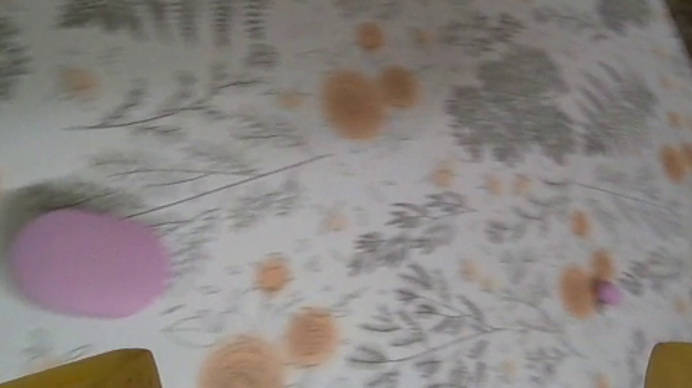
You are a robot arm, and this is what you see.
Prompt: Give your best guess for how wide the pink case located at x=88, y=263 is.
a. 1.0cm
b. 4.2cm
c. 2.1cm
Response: b. 4.2cm

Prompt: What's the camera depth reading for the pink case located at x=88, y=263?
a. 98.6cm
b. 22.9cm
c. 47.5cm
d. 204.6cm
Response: b. 22.9cm

